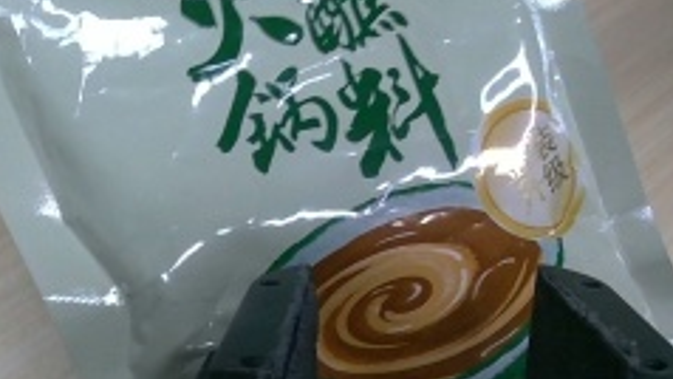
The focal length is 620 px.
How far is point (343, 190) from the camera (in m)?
0.123
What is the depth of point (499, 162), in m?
0.131
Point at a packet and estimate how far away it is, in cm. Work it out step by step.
Location: (253, 106)
Endpoints: (31, 269), (581, 10)
Apparent size = sqrt((581 - 31)**2 + (269 - 10)**2) = 608 px
True size ~ 12.9 cm
Depth = focal length * true size / apparent size = 620 * 12.9 / 608 = 13.2 cm
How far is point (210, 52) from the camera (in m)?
0.120
